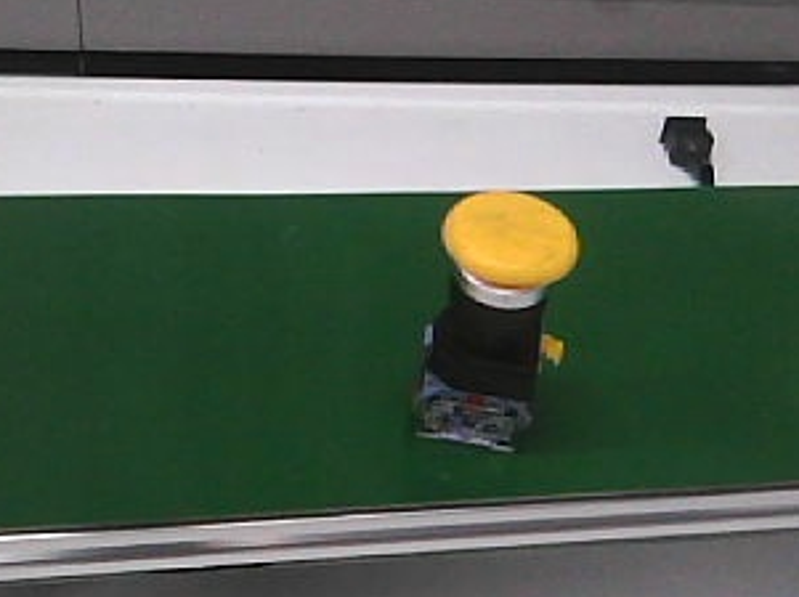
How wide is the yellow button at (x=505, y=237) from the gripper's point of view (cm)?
Looks like 3.7 centimetres.
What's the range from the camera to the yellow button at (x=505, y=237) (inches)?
I'd say 14.1 inches.
